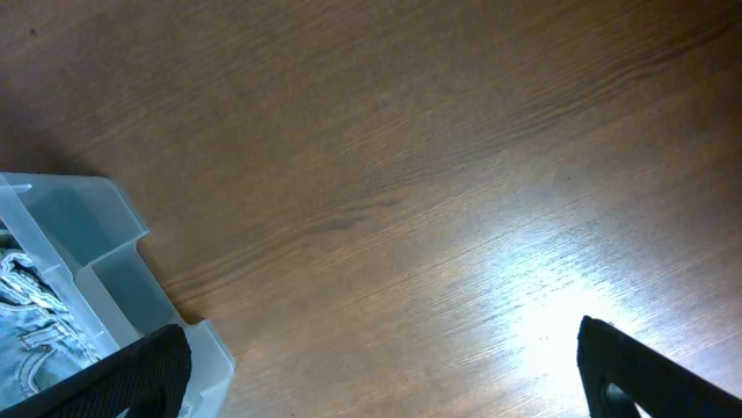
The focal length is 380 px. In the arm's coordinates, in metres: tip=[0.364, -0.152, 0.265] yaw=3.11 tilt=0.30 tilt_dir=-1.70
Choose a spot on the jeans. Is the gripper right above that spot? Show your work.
Jeans: at (48, 352)
Going straight down, the gripper lands at: (361, 206)
Offset right in the image: about -0.237 m
Offset up in the image: about -0.099 m
Image right, in the arm's axes = (cos(yaw), sin(yaw)) = (cos(3.11), sin(3.11)) = (-1.000, 0.032)
Image up, in the arm's axes = (-sin(yaw), cos(yaw)) = (-0.032, -1.000)
Move = offset right * image right + offset up * image up = -0.237 * (-1.000, 0.032) + (-0.099) * (-0.032, -1.000) = (0.240, 0.091) m
Target = tip + move = (0.364, -0.152) + (0.240, 0.091) = (0.604, -0.061) m
Distance to move = sqrt(0.240^2 + 0.091^2) = 0.257 m
Lined up (within 0.02 m)? 0.257 >= 0.02, so no
